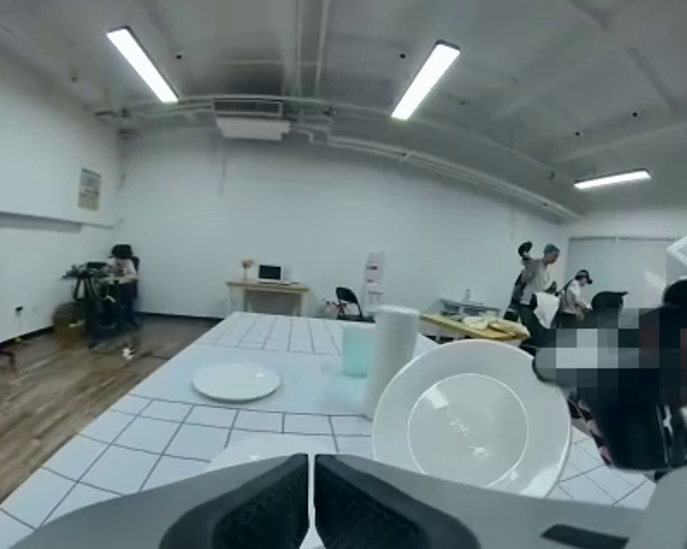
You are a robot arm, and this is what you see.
**Question:** Find the depth of the spot at pixel (288, 129). Report lengths in m.
**Answer:** approximately 3.4 m

**Question:** In this photo, does the spot at pixel (216, 284) lie less than 2 m from the point the shot was taken from? True or false?
**Answer:** false

**Question:** quick q: the spot at pixel (272, 214) under 9.2 m from the cam? True or false?
**Answer:** true

**Question:** Is it the case that the spot at pixel (219, 326) lies farther from the camera than the spot at pixel (353, 236)? True or false?
**Answer:** false

**Question:** Say how far the spot at pixel (272, 214) is from the spot at pixel (216, 284). Report lengths in m.
**Answer:** approximately 1.4 m

**Question:** The spot at pixel (331, 160) or the spot at pixel (298, 413), farther from camera?
**Answer:** the spot at pixel (331, 160)

**Question:** What is the direct line distance between the spot at pixel (219, 326) and the spot at pixel (353, 236)? Report lengths in m.
**Answer:** approximately 3.4 m

**Question:** How far is the spot at pixel (298, 413) located from the spot at pixel (288, 129)? Report lengths in m.
**Answer:** approximately 3.8 m

